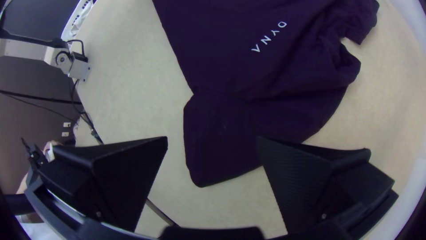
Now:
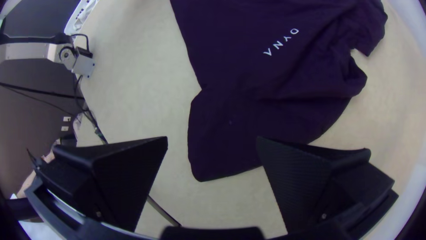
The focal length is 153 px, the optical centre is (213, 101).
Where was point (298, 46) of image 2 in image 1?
[287, 39]
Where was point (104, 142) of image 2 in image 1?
[100, 144]
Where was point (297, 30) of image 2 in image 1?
[284, 23]
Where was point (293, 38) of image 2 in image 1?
[281, 32]
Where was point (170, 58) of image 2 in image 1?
[160, 59]
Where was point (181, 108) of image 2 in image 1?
[172, 108]
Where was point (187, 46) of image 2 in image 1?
[176, 46]
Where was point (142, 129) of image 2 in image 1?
[135, 131]
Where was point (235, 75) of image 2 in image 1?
[223, 72]
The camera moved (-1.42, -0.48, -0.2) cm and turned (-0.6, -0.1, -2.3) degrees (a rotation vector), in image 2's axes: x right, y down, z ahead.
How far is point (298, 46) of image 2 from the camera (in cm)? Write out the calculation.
Match in image 1: (287, 39)
Lens distortion: too large to triangulate
Estimated depth ≈ 16.4 cm
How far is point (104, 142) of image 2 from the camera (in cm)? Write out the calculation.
Match in image 1: (100, 144)
Lens distortion: too large to triangulate
Estimated depth ≈ 28.5 cm
